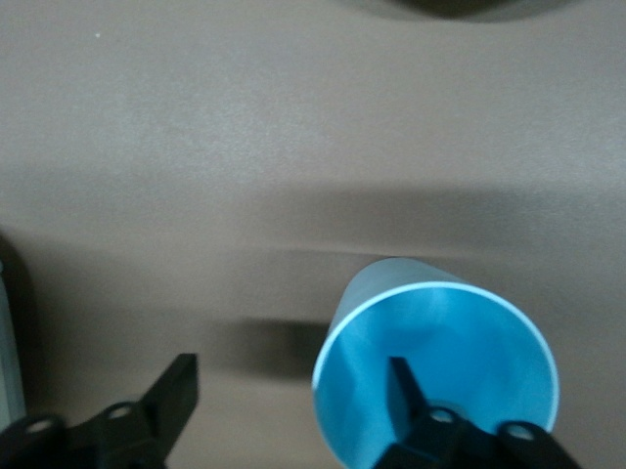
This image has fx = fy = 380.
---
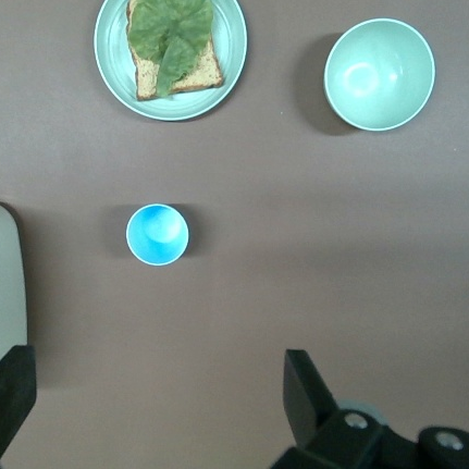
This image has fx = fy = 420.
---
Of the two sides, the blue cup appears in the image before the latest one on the right.
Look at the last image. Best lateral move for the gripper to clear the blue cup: right.
